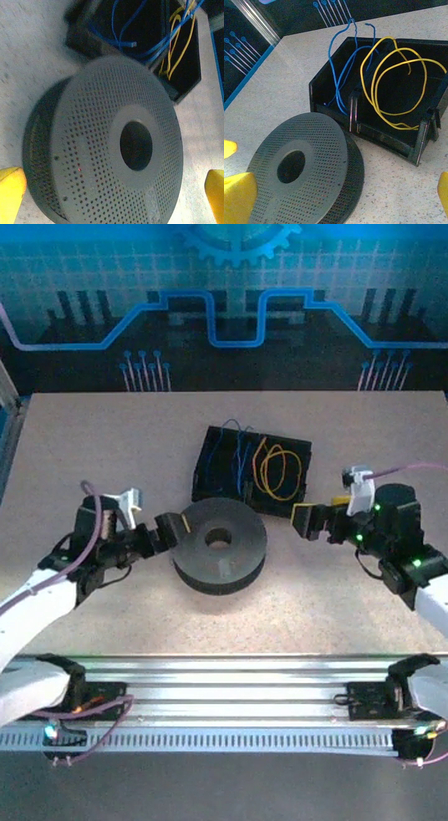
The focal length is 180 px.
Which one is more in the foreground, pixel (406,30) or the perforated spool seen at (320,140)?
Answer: the perforated spool seen at (320,140)
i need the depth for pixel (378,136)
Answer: 282 mm
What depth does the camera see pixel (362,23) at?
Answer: 570 mm
